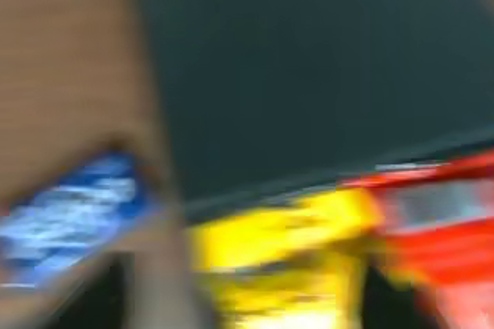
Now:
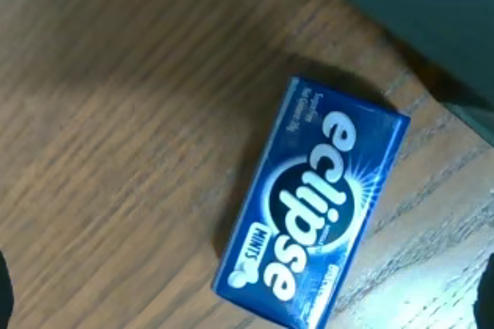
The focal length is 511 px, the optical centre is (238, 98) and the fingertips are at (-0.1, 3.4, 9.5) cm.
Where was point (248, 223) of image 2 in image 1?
[34, 206]
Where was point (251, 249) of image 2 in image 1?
[24, 220]
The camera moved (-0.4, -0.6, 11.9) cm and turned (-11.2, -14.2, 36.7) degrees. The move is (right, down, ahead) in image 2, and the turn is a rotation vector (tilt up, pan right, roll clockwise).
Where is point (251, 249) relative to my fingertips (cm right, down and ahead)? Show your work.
Same point in image 1: (24, 220)
Lens distortion: small
With the camera's turn undone = (24, 220) rotated by (11.2, 14.2, -36.7) degrees = (233, 176)
Disparity in y = 176 − 249 = -73 px
Pixels from centre = 176 − 98 = 78 px
Depth = (focal length × move down − pixels from centre × move ahead) ÷ disparity = (511 × (-0.6) − 78 × 11.9) ÷ (-73) = (-306.6 − 928.2) ÷ (-73) = -1234.8 ÷ (-73) = 16.9 cm
Right of the camera = (x − centre x) × depth ÷ focal length = (251 − 238) × 16.9 ÷ 511 = 0.4 cm
Down from the camera = (y − centre y) × depth ÷ focal length = (249 − 98) × 16.9 ÷ 511 = 5.0 cm
Offset = (right, down, depth) − fingertips = (0.4, 5.0, 16.9) − (-0.1, 3.4, 9.5) = (0.5, 1.6, 7.4) cm
Between the fingers? no
